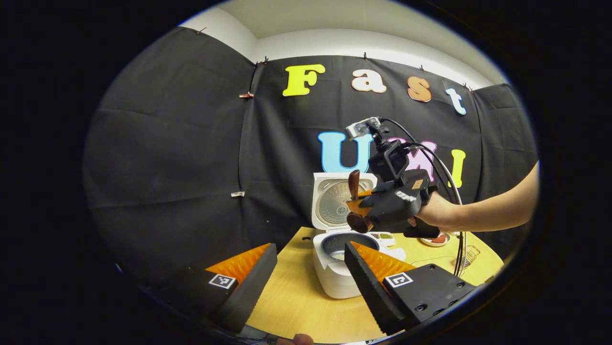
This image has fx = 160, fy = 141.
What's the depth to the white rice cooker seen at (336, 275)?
Around 0.293 metres.
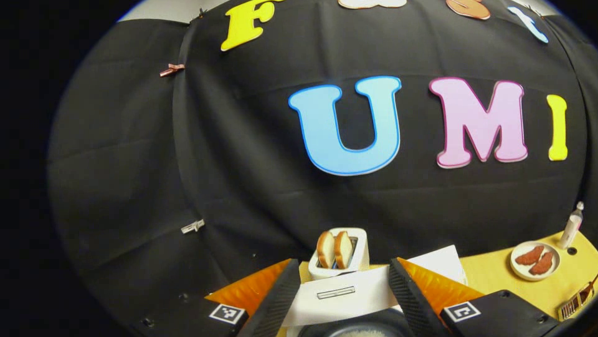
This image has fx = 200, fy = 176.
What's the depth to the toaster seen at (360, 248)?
Around 0.439 metres.
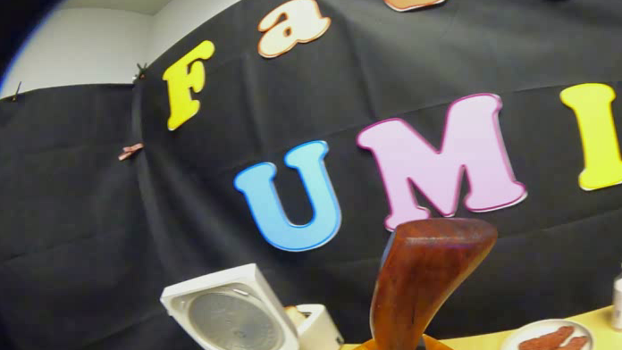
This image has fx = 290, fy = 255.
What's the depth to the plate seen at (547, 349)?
Around 0.319 metres.
